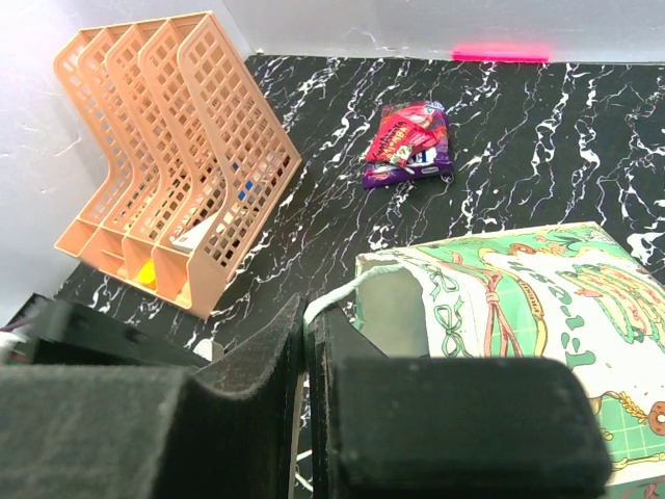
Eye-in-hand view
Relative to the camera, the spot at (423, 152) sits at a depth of 57.2 cm.
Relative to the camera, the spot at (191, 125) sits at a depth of 60.4 cm.
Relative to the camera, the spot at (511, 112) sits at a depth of 59.9 cm.
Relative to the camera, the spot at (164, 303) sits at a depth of 66.1 cm.
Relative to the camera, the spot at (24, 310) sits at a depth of 78.9 cm.
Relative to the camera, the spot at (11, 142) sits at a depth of 69.7 cm.
